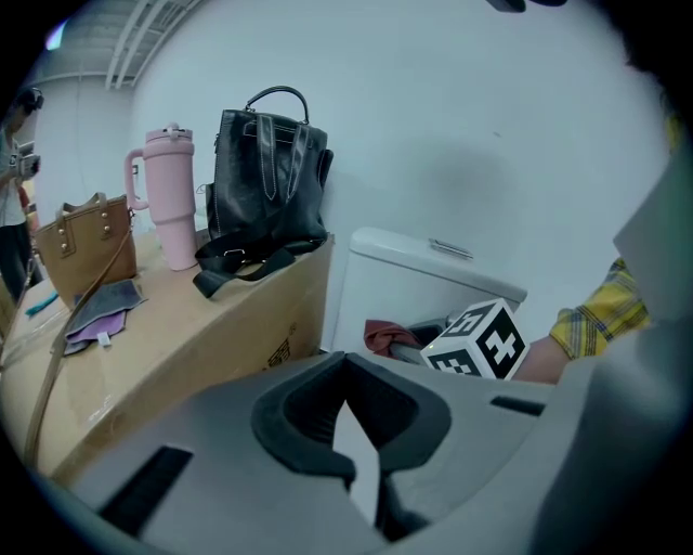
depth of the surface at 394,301 29.6 cm.
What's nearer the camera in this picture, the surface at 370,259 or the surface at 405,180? The surface at 370,259.
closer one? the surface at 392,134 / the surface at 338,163 The surface at 392,134.
